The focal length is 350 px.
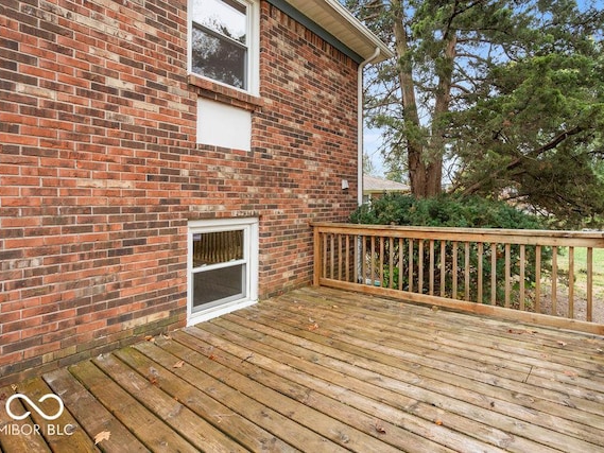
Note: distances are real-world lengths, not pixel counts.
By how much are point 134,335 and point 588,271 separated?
4116 mm

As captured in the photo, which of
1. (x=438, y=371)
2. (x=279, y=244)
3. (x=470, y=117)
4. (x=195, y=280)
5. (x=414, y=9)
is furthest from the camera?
(x=414, y=9)

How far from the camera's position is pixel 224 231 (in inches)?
157

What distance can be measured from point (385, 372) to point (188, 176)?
2.48 m

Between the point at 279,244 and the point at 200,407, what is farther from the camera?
the point at 279,244

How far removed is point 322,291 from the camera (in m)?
4.78

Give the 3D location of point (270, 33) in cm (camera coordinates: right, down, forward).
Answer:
(-38, -234, 424)

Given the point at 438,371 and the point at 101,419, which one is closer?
the point at 101,419

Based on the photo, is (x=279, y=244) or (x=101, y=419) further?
(x=279, y=244)

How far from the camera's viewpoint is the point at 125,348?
2.97 metres

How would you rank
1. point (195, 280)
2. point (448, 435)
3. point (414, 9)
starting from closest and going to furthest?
1. point (448, 435)
2. point (195, 280)
3. point (414, 9)

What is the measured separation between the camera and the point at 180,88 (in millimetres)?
3334

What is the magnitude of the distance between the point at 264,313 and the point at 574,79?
499 cm

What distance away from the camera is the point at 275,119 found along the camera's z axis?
434 cm

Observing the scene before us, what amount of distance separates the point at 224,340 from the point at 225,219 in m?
1.34

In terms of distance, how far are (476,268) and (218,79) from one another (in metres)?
4.03

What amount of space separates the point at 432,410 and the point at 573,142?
5419 mm

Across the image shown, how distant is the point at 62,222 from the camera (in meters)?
2.63

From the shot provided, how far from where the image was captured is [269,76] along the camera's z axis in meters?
4.23

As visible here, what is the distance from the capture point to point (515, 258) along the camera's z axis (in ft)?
15.7

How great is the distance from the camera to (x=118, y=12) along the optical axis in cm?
290

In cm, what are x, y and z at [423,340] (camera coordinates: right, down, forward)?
(108, 101, 308)

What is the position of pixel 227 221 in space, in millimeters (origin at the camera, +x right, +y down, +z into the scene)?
(-828, -59, 3947)
